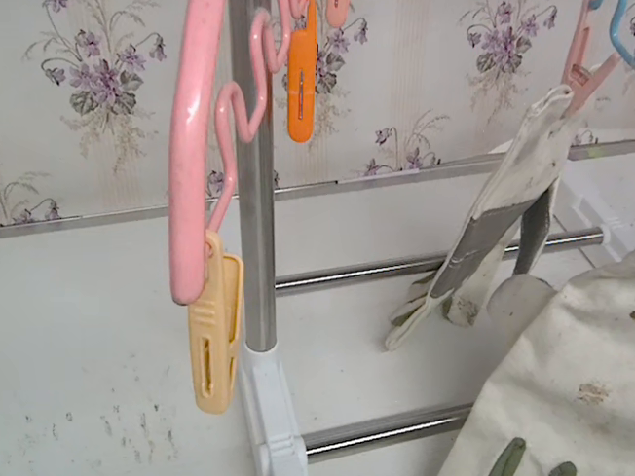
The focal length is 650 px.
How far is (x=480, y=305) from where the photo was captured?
590 millimetres

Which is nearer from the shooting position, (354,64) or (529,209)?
(529,209)

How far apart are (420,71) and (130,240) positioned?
0.360 metres

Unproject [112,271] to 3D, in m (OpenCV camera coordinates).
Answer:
(-0.190, 0.029, 0.624)

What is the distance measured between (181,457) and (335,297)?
7.74 inches

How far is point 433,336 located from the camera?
0.573 meters

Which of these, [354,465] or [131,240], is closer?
[354,465]

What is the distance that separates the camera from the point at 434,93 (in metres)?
0.761

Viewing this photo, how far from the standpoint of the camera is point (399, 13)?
0.696 meters

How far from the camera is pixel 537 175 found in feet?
1.518

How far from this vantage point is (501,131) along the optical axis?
2.692 ft

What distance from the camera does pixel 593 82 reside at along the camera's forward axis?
0.414 metres

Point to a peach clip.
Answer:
(587, 75)

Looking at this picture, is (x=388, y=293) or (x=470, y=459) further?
(x=388, y=293)

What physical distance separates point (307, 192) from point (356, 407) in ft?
0.951

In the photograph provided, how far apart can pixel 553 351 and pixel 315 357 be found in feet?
0.708

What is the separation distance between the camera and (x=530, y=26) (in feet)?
2.465

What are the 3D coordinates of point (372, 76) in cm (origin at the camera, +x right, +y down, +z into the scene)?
(6.2, -16.7, 72.6)
